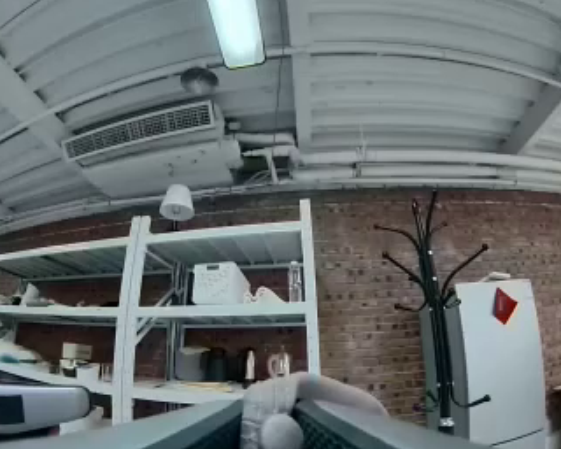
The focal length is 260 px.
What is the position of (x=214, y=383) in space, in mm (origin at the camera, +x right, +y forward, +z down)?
(-368, 1271, 871)

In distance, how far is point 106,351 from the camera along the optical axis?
1.765 metres

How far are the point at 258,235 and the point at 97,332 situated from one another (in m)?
1.714

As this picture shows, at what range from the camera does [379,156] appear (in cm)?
180.7

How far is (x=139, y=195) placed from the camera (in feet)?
7.280

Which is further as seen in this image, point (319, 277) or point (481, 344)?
point (319, 277)

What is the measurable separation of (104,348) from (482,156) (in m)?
3.343

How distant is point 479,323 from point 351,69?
1.673 meters

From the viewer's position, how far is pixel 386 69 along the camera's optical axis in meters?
1.611

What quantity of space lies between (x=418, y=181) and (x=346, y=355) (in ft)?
4.679

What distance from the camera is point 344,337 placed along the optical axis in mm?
1663

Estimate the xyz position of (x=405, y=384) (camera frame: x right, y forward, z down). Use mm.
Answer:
(854, 1466, 1043)

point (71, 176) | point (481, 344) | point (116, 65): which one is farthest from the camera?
point (71, 176)

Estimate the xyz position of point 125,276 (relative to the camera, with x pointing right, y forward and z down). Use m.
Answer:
(-0.864, 1.321, 0.266)

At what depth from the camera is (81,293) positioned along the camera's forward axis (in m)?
1.983

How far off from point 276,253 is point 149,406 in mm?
1383

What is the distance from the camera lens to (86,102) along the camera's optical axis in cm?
169.4

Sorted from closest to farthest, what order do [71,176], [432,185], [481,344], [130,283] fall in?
[481,344], [130,283], [432,185], [71,176]

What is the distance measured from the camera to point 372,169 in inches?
76.58

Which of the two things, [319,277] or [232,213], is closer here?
[319,277]

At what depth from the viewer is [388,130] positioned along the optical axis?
6.880 ft

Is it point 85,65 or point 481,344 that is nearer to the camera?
point 481,344

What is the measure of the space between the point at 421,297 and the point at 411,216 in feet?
2.160
